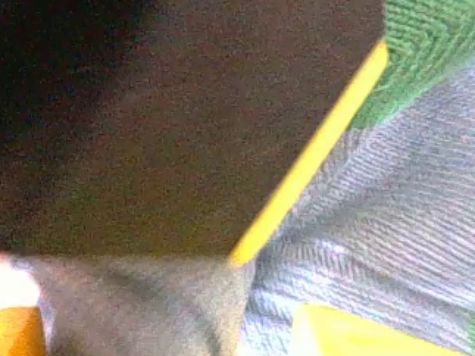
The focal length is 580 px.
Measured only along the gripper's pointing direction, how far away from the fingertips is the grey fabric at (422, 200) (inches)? The grey fabric at (422, 200): 1.0 in.
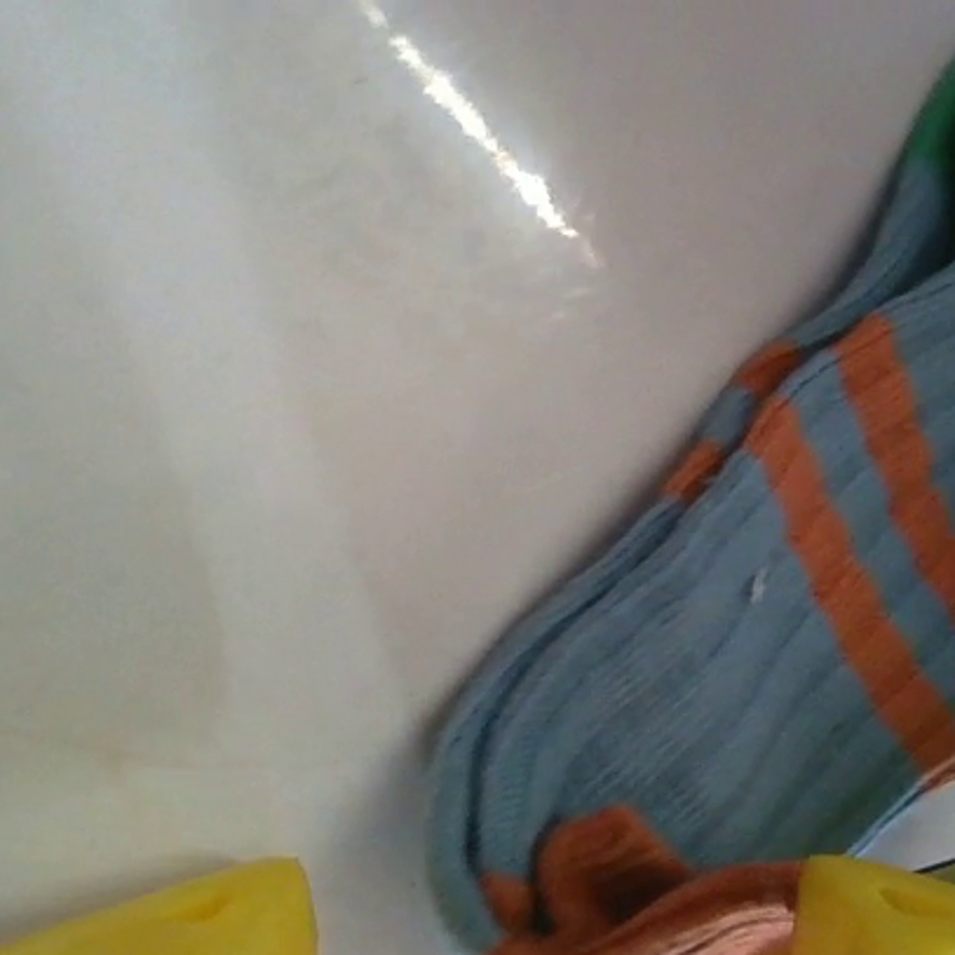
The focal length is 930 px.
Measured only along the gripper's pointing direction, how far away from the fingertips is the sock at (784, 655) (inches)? The sock at (784, 655): 1.8 in.
